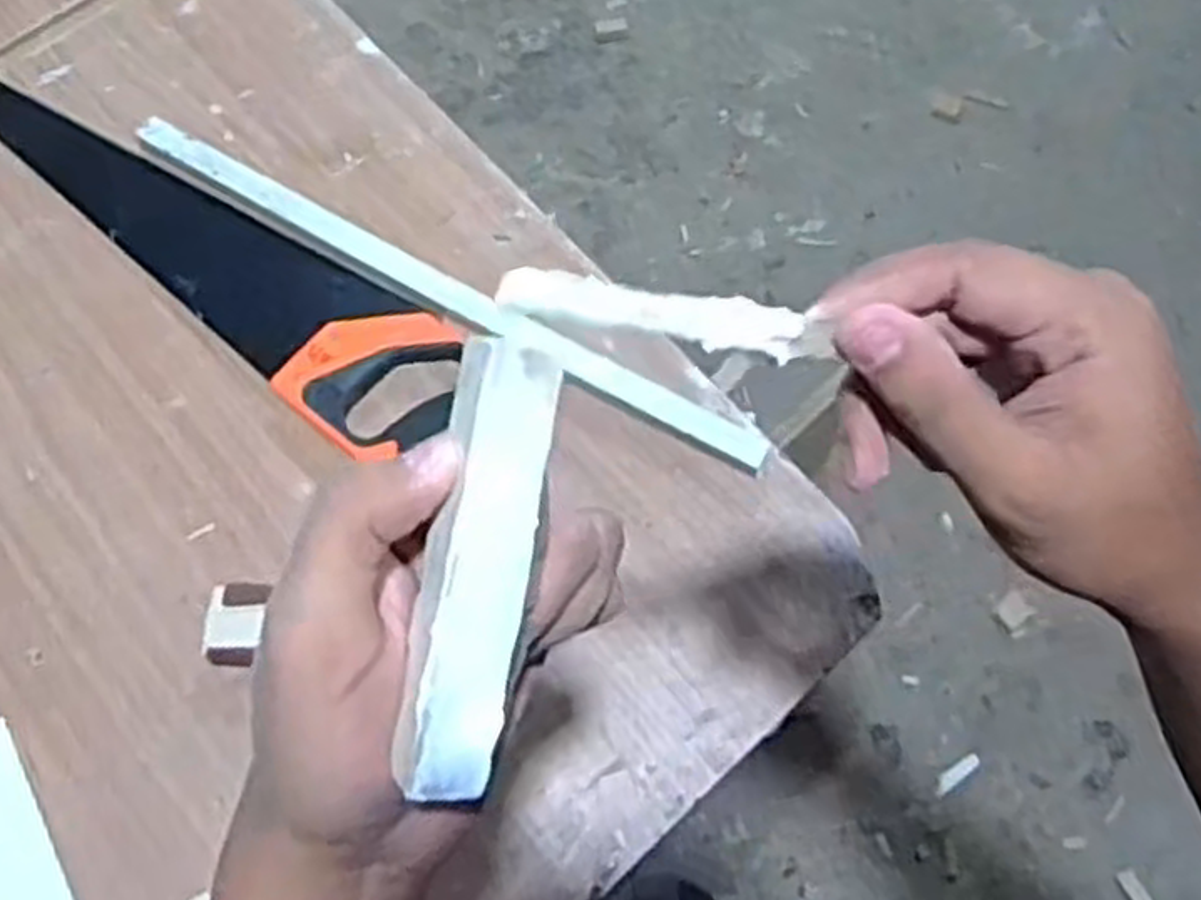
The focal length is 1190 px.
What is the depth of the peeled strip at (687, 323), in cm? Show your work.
Edge pixels: (497, 291), (833, 343)
Actual span ≈ 8.2 cm
Apparent span = √((833 − 497)² + (343 − 291)²) = 340 px
Distance = focal length × actual span / apparent span = 1190 × 8.2 / 340 = 28.7 cm
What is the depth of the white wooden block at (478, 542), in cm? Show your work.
Edge pixels: (514, 344), (439, 806)
Actual span ≈ 10.8 cm
Apparent span = √((514 − 439)² + (806 − 344)²) = 468 px
Distance = focal length × actual span / apparent span = 1190 × 10.8 / 468 = 27.5 cm
